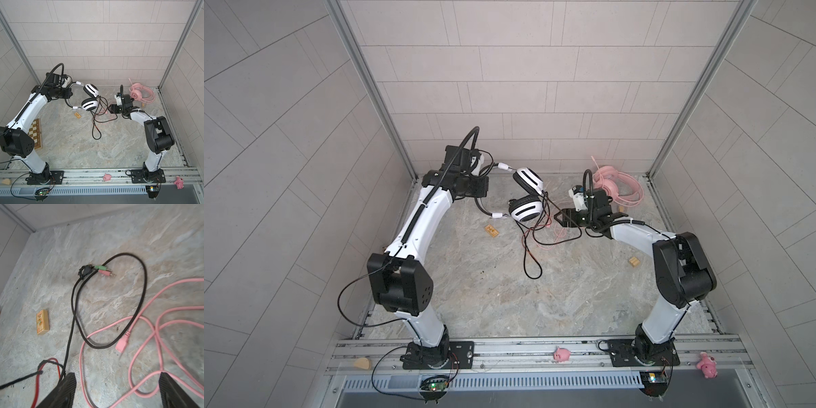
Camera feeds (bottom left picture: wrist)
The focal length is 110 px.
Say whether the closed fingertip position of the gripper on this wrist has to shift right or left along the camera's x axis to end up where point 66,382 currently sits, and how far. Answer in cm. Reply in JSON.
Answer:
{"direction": "left", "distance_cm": 3.5}

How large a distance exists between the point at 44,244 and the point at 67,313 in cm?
34.2

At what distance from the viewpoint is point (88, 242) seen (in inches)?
13.78

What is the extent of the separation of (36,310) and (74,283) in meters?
0.150

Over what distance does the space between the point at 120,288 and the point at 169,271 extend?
0.096 meters

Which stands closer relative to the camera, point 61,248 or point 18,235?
point 61,248

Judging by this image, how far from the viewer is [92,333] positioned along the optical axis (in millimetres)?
236

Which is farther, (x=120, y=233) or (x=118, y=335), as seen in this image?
(x=120, y=233)

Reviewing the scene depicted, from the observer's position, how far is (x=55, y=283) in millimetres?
371

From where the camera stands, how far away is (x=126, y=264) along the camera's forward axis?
9.81 inches

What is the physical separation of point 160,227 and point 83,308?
0.757ft

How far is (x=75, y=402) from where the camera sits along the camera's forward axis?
0.210m

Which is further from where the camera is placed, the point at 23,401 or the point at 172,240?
the point at 23,401

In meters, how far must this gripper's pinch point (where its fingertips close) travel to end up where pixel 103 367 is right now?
0.122

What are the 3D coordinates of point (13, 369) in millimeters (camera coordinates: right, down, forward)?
(-242, 167, 343)

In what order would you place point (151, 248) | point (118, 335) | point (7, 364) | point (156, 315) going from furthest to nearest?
point (7, 364)
point (151, 248)
point (118, 335)
point (156, 315)

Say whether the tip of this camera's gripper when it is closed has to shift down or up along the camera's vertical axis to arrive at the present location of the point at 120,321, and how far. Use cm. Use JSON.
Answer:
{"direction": "up", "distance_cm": 2.8}

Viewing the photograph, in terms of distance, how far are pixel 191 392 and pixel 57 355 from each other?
0.259 metres

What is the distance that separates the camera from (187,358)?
0.457 feet

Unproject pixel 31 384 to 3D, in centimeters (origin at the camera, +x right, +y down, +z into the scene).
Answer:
(-16.6, 17.6, 28.7)

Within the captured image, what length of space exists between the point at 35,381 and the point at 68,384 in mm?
271

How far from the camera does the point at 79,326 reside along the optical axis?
0.832 ft

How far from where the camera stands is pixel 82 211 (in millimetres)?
421

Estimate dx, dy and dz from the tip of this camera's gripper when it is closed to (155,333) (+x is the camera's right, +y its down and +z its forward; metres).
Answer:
(0.073, -0.015, 0.078)

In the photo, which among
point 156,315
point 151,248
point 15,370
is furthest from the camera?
point 15,370

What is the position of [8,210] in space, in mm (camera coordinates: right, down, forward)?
(-392, -383, 578)

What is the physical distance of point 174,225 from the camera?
0.710ft
